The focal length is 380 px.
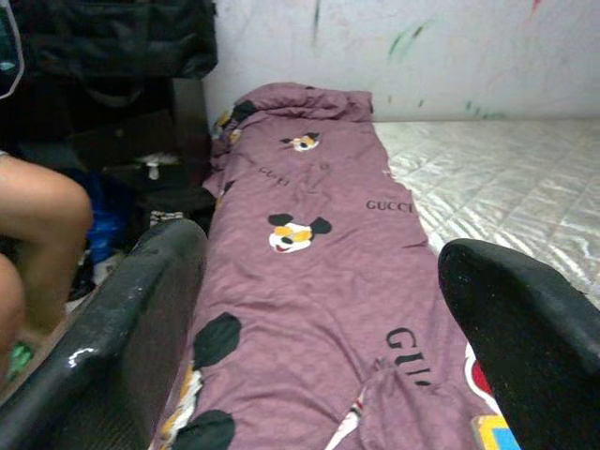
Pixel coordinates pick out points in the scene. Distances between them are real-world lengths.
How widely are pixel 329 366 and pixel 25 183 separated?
1.936ft

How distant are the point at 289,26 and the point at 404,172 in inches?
25.06

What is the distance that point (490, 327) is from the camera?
80mm

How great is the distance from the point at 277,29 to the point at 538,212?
953mm

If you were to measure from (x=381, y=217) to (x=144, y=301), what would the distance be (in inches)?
30.23

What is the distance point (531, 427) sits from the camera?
0.069 m

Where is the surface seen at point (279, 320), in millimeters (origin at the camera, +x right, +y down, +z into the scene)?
(-33, 141, 563)

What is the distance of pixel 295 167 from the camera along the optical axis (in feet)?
3.268

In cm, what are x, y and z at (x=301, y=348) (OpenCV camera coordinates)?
(-0.1, 17.0, 52.3)

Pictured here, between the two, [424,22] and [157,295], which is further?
[424,22]

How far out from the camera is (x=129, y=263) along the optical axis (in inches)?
2.80

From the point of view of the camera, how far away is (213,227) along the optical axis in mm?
851

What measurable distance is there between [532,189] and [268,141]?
2.393 ft

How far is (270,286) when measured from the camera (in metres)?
0.621

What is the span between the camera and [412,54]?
1.314 m

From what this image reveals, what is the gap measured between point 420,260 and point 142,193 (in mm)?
809

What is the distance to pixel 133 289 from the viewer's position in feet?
0.212

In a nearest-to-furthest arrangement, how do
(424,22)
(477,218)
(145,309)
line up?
(145,309) → (477,218) → (424,22)

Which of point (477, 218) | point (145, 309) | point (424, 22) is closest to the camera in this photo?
point (145, 309)

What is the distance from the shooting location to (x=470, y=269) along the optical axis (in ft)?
0.288

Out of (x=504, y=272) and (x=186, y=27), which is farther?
(x=186, y=27)

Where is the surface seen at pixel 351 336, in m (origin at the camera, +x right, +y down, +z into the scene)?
(0.069, 0.158, 0.538)

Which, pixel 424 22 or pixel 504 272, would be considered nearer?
pixel 504 272
